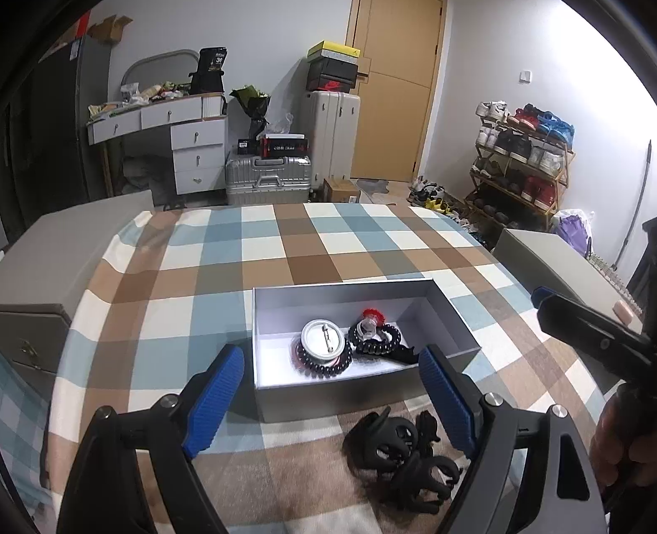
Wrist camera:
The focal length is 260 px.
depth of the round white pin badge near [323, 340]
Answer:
around 23.6 cm
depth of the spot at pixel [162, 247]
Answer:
around 35.5 cm
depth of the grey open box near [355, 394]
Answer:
around 17.0 cm
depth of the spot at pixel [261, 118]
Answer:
around 155.9 cm
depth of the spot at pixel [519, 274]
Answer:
around 44.0 cm
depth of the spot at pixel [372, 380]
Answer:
around 16.1 cm
